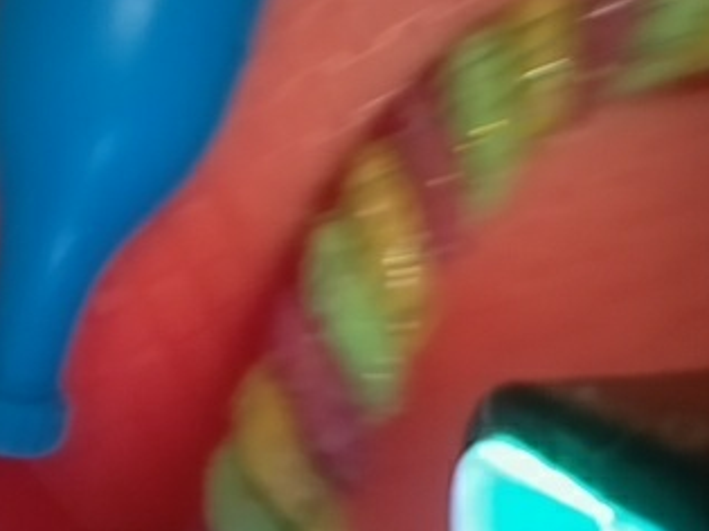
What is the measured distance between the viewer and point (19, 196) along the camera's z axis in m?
0.080

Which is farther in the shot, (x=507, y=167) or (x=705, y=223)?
(x=705, y=223)

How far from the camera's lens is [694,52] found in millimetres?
103

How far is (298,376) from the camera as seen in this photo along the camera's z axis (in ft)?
0.294

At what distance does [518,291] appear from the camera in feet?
0.376

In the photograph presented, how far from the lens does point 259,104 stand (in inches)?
4.18

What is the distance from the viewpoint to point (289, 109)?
107 mm

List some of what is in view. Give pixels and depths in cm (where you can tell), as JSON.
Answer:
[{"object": "multicolored rope", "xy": [356, 295]}, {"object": "blue bottle", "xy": [131, 23], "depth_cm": 7.8}]

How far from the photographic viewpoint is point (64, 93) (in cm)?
7.8

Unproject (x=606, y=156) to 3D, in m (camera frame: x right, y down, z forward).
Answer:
(0.037, -0.016, 0.116)

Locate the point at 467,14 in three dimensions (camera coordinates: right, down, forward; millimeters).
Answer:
(17, -37, 112)

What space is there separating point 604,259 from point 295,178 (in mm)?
47

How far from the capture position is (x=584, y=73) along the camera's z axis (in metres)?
0.099

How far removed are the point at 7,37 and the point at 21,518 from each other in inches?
2.45

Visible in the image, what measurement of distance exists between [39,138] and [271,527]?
0.170 ft

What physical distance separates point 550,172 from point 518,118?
0.070 ft

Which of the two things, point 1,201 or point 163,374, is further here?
point 163,374

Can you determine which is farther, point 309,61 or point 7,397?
point 309,61
